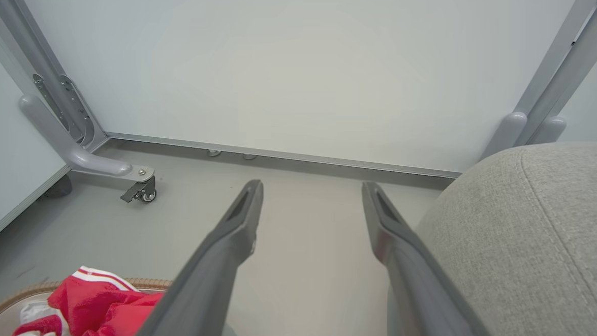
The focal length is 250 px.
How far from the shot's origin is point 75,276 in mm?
297

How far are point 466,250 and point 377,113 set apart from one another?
335mm

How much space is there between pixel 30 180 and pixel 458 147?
2.920 feet

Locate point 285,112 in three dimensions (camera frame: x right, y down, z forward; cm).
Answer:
(-2.6, -11.7, 52.4)

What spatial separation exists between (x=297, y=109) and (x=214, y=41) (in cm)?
19.7

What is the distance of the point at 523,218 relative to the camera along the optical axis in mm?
173

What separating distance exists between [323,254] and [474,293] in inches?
13.02

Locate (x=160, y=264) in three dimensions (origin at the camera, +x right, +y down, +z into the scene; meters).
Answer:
(-0.268, 0.188, 0.484)

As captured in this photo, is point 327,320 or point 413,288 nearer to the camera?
point 413,288

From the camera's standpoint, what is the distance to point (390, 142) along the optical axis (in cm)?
52.3

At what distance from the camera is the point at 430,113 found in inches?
18.22

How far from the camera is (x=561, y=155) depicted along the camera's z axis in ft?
0.64

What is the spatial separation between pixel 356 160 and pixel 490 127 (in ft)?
0.86

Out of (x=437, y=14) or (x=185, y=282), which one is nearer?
(x=185, y=282)

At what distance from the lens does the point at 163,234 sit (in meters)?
0.53

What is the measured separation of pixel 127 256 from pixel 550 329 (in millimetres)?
617

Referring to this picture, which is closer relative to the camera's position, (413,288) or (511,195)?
(413,288)

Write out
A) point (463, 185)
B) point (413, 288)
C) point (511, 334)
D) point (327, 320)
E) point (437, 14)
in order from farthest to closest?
point (327, 320) → point (437, 14) → point (463, 185) → point (511, 334) → point (413, 288)

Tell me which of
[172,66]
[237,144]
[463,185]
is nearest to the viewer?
[463,185]

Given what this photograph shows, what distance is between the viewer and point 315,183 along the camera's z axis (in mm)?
626

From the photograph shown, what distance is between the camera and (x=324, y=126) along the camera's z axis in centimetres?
52.9

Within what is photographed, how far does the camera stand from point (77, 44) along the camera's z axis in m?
0.51

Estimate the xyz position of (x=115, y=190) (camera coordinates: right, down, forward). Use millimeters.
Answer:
(-465, 57, 629)
